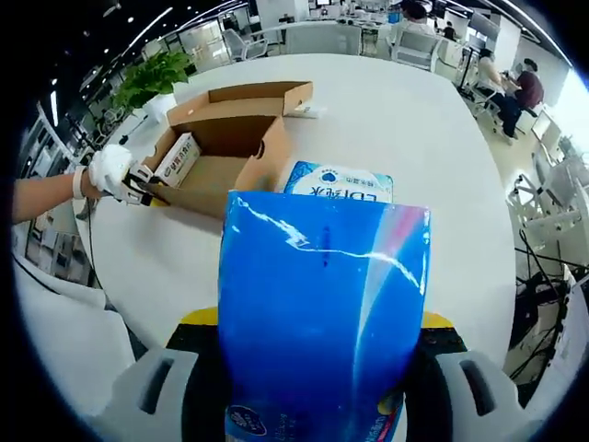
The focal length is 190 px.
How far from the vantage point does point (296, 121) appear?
1.533 feet

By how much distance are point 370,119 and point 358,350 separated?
530 mm

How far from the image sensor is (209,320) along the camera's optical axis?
0.268ft

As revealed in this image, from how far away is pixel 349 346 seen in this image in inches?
2.39

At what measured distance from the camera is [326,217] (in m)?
0.073

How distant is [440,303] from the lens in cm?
22.1

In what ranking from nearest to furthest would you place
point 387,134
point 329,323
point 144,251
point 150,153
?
point 329,323
point 144,251
point 387,134
point 150,153

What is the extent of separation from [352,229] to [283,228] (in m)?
0.025

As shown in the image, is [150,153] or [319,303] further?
[150,153]

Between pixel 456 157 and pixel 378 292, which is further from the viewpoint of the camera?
pixel 456 157

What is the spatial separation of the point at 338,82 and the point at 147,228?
2.628ft

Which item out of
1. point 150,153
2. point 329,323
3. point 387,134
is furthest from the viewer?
point 150,153

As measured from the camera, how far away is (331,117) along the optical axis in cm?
46.1

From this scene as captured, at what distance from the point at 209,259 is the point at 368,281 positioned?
0.993 ft

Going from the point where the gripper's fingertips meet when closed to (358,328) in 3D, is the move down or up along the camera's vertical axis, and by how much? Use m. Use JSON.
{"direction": "up", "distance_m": 0.018}

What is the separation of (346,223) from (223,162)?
40.1 cm

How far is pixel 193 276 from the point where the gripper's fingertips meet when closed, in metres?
0.262

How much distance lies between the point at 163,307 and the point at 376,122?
2.104 ft

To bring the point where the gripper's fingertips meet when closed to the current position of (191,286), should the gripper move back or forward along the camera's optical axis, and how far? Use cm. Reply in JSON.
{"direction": "forward", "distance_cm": 15.0}

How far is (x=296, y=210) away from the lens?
0.242ft

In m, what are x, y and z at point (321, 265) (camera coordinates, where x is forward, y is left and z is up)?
(0.069, -0.006, -0.014)

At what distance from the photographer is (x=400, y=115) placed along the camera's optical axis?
45.1 cm

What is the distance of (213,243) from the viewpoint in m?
0.313

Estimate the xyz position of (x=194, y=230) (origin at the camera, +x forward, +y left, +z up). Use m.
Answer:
(0.332, 0.216, -0.010)

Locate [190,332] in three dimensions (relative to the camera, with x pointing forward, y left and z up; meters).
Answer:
(0.068, 0.053, -0.050)

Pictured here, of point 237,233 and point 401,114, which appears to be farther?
point 401,114

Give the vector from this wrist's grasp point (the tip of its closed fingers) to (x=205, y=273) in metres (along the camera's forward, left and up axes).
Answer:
(0.161, 0.180, -0.024)
